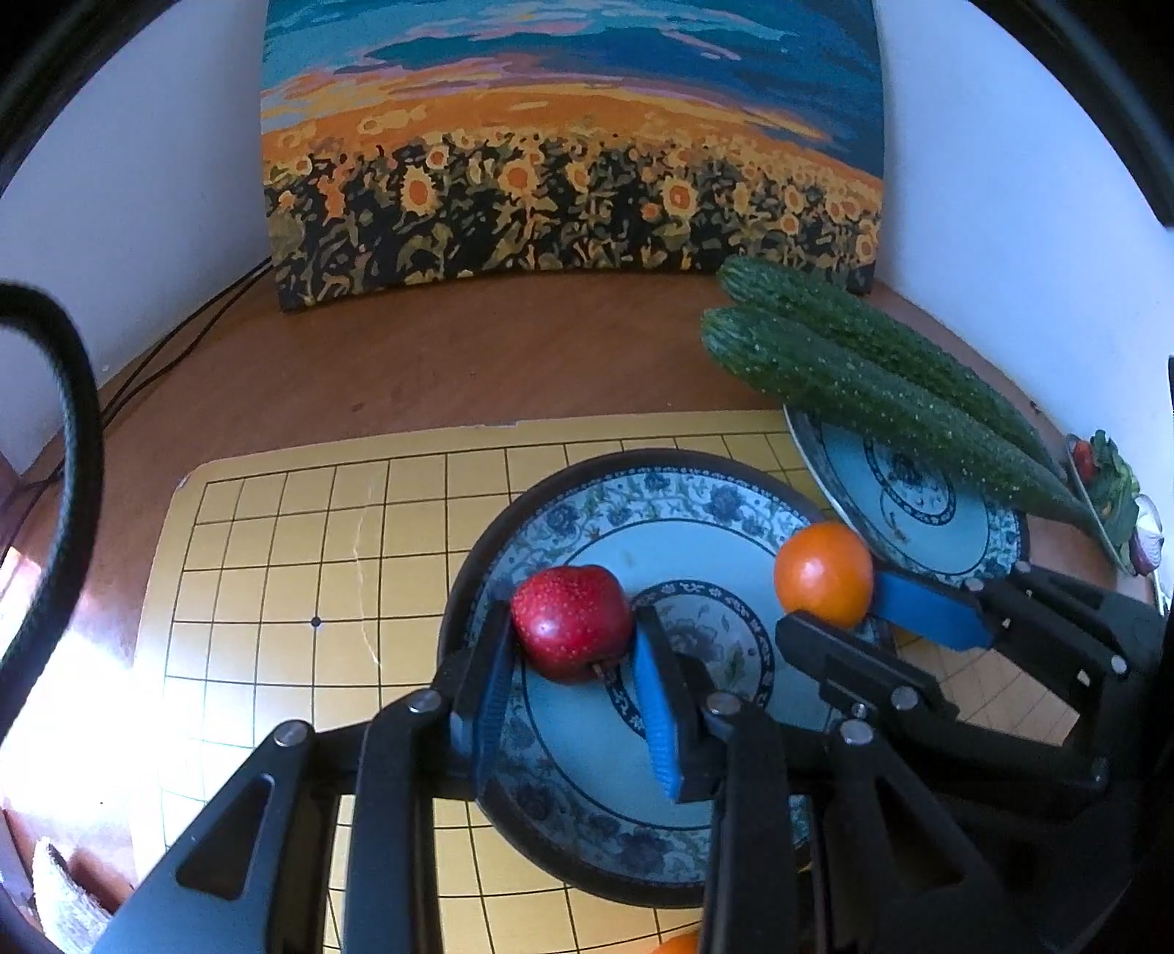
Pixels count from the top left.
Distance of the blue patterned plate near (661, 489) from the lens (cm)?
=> It's 16.1 cm away.
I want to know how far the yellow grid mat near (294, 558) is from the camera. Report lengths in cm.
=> I'd say 14.3 cm.
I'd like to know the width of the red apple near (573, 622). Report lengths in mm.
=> Probably around 30 mm.
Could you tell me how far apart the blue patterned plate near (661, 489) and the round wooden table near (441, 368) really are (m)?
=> Somewhere around 0.126 m.
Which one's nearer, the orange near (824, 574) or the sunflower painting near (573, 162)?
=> The orange is closer to the camera.
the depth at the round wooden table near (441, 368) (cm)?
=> Close to 21.1 cm.
